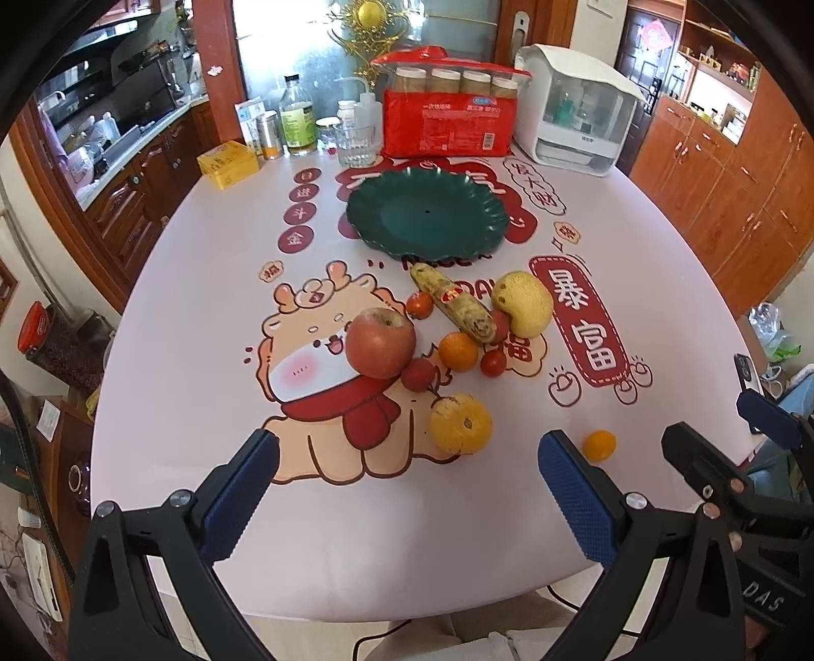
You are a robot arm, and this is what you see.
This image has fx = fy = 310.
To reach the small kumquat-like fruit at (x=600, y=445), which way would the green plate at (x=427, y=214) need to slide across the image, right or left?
right
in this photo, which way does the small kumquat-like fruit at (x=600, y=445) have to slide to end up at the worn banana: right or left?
left
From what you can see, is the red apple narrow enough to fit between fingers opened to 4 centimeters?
no
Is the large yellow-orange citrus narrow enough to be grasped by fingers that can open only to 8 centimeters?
yes
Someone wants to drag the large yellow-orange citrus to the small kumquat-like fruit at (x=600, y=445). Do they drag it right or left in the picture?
right
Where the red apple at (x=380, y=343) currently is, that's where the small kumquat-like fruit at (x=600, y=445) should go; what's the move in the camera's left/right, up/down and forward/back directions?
21.4 centimeters left, 10.1 centimeters up, 2.2 centimeters forward
